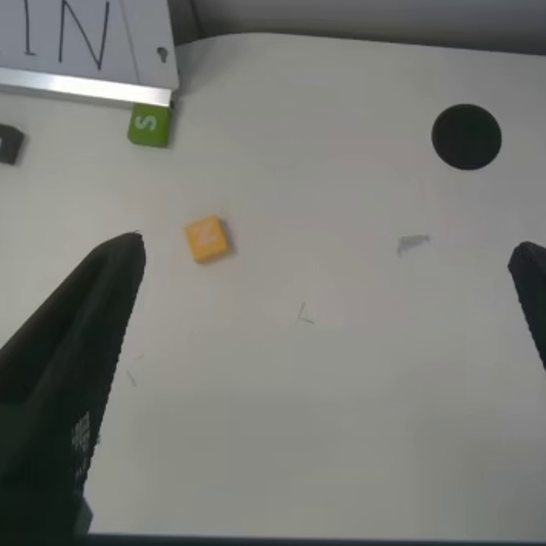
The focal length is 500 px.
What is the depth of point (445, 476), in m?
0.383
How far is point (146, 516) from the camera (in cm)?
38.2
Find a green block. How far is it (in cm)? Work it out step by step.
Location: (149, 117)
Edge pixels: (147, 144), (152, 106)
Apparent size = √((152 − 147)² + (144 − 106)²) = 38 px
Actual size ≈ 3.2 cm
Depth = focal length × actual size ÷ apparent size = 500 × 3.2 ÷ 38 = 42.1 cm
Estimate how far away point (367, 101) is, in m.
0.427
